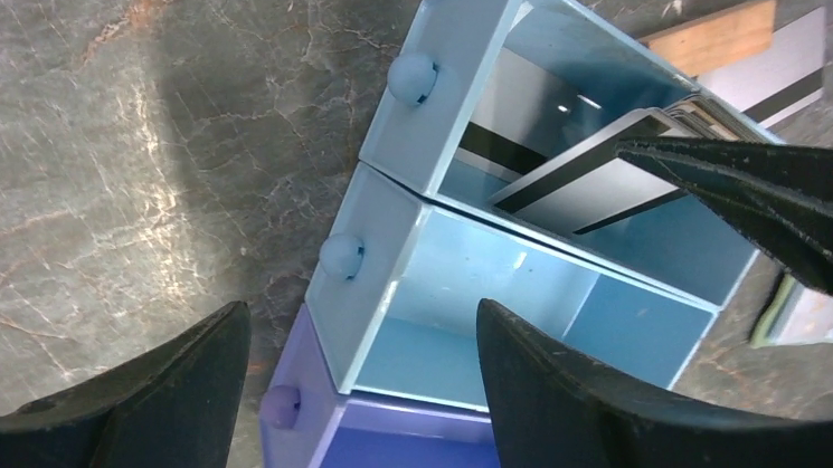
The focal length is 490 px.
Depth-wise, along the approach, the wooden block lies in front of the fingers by 14.7 cm.
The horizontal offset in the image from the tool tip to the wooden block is 17.3 cm to the right.
